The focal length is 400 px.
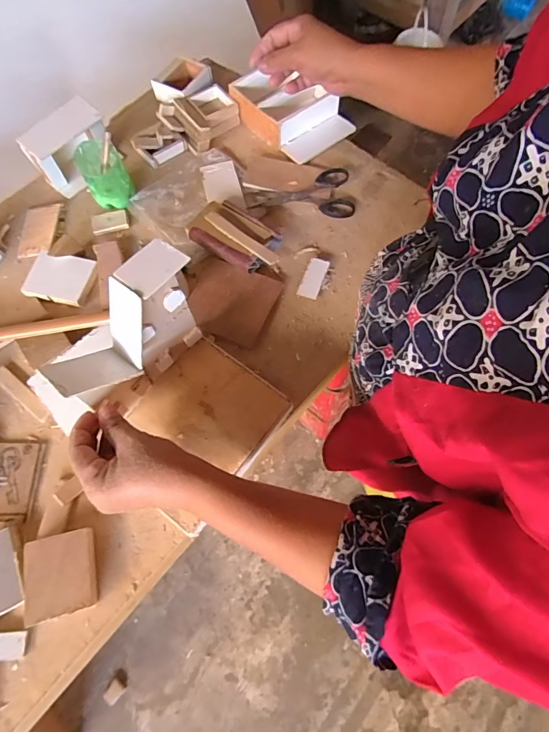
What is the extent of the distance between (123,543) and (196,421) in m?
0.144

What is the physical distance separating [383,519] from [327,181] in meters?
0.475

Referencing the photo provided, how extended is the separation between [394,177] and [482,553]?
0.543m

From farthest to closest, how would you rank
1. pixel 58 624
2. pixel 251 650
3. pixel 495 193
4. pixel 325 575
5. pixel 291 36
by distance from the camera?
pixel 251 650
pixel 291 36
pixel 58 624
pixel 325 575
pixel 495 193

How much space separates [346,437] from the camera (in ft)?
1.392

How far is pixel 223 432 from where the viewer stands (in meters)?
0.444

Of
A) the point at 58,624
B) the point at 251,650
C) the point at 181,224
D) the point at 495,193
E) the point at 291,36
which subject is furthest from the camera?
the point at 251,650

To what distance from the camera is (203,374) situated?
471mm

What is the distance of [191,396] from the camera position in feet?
1.513

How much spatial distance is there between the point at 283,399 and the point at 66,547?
264mm

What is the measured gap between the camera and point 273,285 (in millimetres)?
530

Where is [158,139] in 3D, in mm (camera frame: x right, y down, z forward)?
(-178, -349, 622)

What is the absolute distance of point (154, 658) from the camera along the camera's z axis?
1.105 metres

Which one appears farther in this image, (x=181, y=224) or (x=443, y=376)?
(x=181, y=224)

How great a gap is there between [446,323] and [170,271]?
0.758 feet

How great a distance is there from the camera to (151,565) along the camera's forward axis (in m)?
0.421

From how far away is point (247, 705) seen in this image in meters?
1.058

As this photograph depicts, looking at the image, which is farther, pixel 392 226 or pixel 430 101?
pixel 392 226

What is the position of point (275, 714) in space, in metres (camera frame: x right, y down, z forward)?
(0.004, 0.894, 1.049)

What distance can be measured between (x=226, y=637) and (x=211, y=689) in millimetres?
121

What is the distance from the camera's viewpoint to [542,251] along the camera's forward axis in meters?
0.204

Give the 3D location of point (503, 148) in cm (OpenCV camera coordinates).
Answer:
(14.2, -13.5, 24.5)

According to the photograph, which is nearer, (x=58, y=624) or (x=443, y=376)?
(x=443, y=376)
